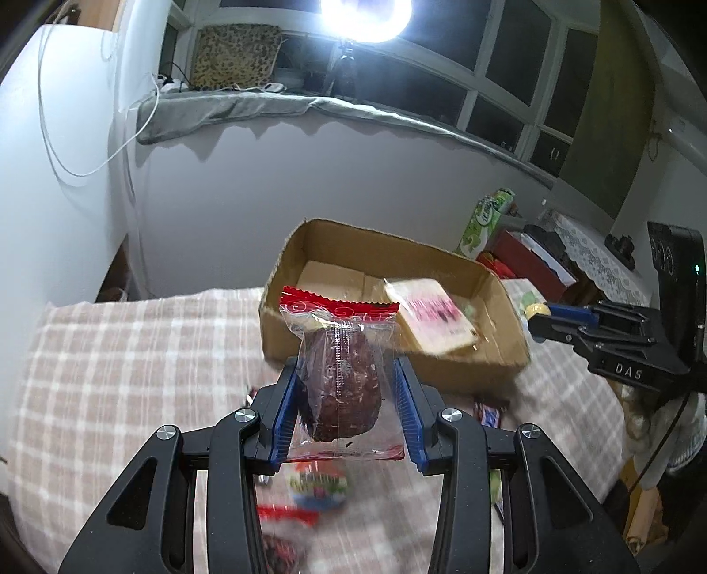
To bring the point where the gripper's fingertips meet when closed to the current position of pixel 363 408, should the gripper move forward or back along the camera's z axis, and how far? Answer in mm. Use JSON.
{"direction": "back", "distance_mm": 34}

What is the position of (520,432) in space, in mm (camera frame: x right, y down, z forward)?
(52, 42, 62)

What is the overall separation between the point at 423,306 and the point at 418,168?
23.08 inches

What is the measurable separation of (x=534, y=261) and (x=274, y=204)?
0.815 metres

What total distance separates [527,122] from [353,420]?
7.710 ft

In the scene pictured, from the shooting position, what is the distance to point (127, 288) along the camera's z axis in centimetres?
56.3

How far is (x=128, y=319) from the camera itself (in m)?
0.222

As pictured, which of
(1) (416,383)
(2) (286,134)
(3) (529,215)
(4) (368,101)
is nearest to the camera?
(1) (416,383)

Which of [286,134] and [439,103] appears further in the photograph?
[439,103]

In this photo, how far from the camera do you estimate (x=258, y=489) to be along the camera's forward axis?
0.499 ft

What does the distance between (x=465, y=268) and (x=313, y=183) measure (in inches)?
18.10

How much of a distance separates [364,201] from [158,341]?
25.04 inches

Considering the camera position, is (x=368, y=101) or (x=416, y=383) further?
(x=368, y=101)

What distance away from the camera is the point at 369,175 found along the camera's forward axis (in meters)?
0.677

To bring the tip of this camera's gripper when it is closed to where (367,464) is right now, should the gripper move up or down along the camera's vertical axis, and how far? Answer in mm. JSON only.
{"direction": "down", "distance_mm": 101}

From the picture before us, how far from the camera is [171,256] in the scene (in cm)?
62.5

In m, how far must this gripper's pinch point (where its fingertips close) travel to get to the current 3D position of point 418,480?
0.139

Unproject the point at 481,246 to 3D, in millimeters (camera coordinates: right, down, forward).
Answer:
(481, -173, 893)

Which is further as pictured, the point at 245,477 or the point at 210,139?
the point at 210,139

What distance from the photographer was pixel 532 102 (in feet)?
4.287

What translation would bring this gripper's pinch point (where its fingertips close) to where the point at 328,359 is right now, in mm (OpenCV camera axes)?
(-8, -9, -27)

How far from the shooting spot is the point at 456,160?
2.365ft

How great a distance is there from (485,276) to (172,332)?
0.384 meters

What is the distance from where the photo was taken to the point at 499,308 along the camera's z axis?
0.977 ft

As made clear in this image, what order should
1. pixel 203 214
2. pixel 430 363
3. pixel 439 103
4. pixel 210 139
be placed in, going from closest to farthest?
pixel 430 363
pixel 210 139
pixel 203 214
pixel 439 103

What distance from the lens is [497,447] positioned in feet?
0.207

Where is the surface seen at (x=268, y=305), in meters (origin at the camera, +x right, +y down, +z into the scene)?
(-0.065, 0.009, 0.215)
